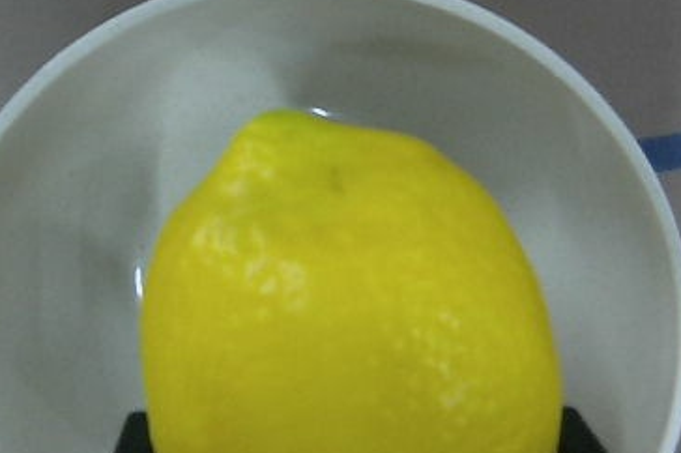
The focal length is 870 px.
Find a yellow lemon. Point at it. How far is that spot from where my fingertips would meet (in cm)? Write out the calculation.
Where the fingertips would meet: pixel (350, 450), depth: about 16.0 cm
Yellow lemon: pixel (348, 364), depth: about 11.7 cm
Forward = object depth - fingertip depth = 11.7 - 16.0 = -4.3 cm
Right of the fingertips: about -0.3 cm
Down from the fingertips: about -2.7 cm
Straight-line distance = sqrt(forward^2 + right^2 + down^2) = sqrt((-4.3)^2 + (-0.3)^2 + (-2.7)^2) = 5.1 cm
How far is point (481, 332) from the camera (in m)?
0.123
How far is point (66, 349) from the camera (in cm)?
20.9
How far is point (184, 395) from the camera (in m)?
0.123
